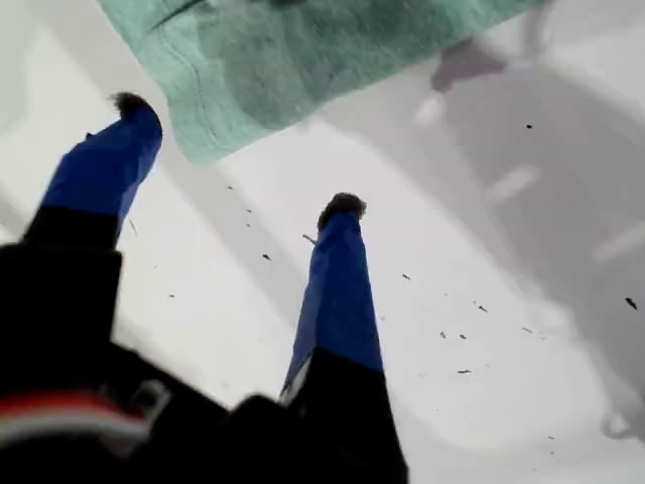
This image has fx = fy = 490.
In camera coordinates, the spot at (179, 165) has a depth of 22.9 cm.
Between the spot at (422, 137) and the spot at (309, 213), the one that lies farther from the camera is the spot at (309, 213).
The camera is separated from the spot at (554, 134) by 15.7 cm.
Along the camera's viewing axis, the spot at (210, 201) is 23.6 cm out.
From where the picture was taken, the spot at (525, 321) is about 21.0 cm away.
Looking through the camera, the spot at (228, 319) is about 29.3 cm away.
